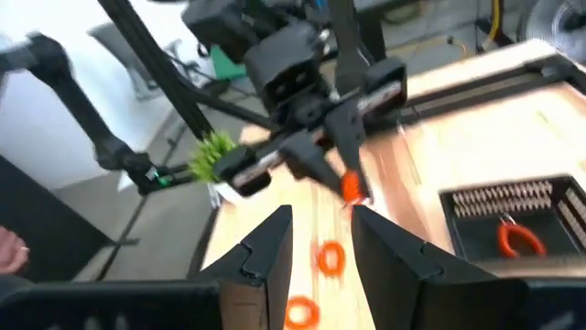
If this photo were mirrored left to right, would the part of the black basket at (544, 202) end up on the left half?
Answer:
yes
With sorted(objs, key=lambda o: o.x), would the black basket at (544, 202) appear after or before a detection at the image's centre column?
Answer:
after
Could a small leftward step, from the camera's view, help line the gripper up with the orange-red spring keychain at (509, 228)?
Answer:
no
